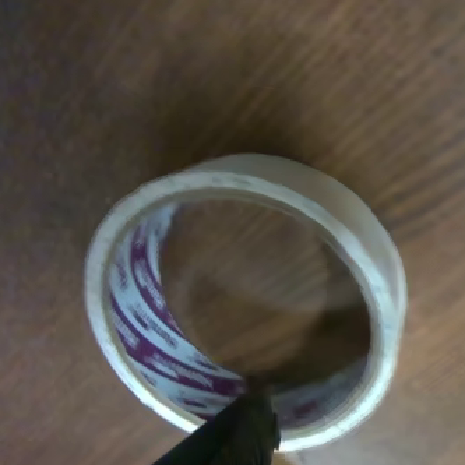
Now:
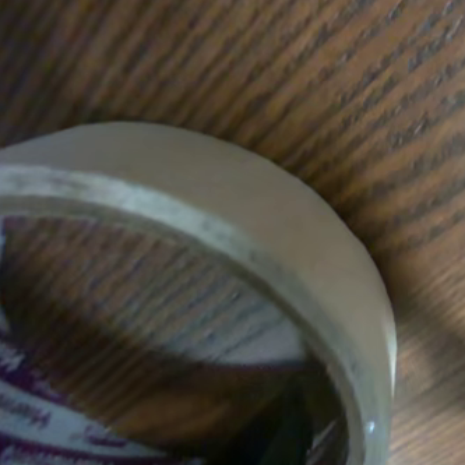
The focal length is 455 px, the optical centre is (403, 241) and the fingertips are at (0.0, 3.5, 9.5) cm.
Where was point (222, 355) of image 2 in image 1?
[292, 305]
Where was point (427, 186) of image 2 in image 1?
[425, 196]
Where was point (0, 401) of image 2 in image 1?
[153, 326]
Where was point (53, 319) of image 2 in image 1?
[188, 276]
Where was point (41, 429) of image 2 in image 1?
[172, 349]
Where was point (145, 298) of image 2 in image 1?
[247, 262]
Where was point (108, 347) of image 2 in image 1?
[217, 297]
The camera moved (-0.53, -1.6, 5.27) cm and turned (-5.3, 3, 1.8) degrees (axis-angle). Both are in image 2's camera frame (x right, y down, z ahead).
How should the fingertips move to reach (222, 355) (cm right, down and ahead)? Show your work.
In image 1: (292, 305)
Lens distortion: small
Without the rotation = (292, 305) rotated by (5.3, -3, -1.8) degrees = (269, 267)
Parallax in y = 267 − 355 = -88 px
Pixels from centre = 267 − 241 = 26 px
Depth = (focal length × move down − pixels from centre × move ahead) / parallax = (455 × (-1.6) − 26 × 5.27) / (-88) = (-728 − 137.02) / (-88) = -865.02 / (-88) = 9.8 cm
Right of the camera = (x − centre x) × depth / focal length = (222 − 403) × 9.8 / 455 = -3.9 cm
Down from the camera = (y − centre y) × depth / focal length = (355 − 241) × 9.8 / 455 = 2.5 cm
Offset = (right, down, depth) − fingertips = (-3.9, 2.5, 9.8) − (0.0, 3.5, 9.5) = (-3.9, -1.0, 0.3) cm
If I closed now, would that point be between the fingertips? maybe
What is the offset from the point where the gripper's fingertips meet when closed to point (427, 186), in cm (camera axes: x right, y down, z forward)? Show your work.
In image 1: (425, 196)
Lens distortion: small
Without the rotation = (425, 196) rotated by (5.3, -3, -1.8) degrees = (399, 153)
Parallax in y = 153 − 186 = -33 px
Pixels from centre = 153 − 241 = -88 px
Depth = (focal length × move down − pixels from centre × move ahead) / parallax = (455 × (-1.6) − (-88) × 5.27) / (-33) = (-728 − (-463.76)) / (-33) = -264.24 / (-33) = 8.0 cm
Right of the camera = (x − centre x) × depth / focal length = (427 − 403) × 8.0 / 455 = 0.4 cm
Down from the camera = (y − centre y) × depth / focal length = (186 − 241) × 8.0 / 455 = -1.0 cm
Offset = (right, down, depth) − fingertips = (0.4, -1.0, 8.0) − (0.0, 3.5, 9.5) = (0.4, -4.5, -1.5) cm
If I closed now, would that point be between the fingertips? no
